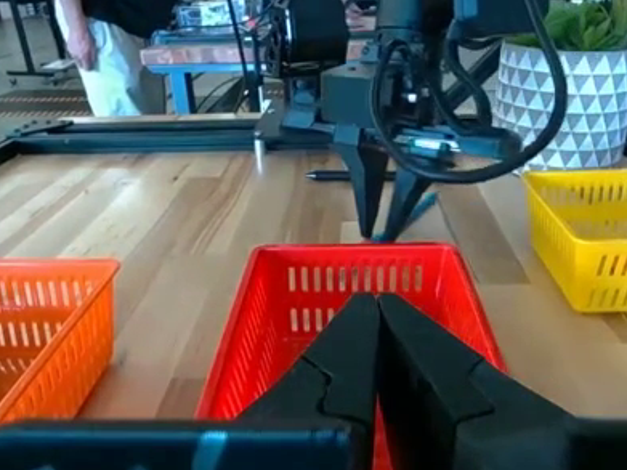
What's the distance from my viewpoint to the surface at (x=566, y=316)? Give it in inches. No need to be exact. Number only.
12
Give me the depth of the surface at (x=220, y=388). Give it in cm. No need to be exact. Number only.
20
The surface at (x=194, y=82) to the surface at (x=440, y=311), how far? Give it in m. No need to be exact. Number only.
1.54
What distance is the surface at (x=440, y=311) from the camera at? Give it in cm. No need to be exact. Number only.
28
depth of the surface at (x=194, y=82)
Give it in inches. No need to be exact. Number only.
65
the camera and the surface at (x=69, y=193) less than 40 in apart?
yes
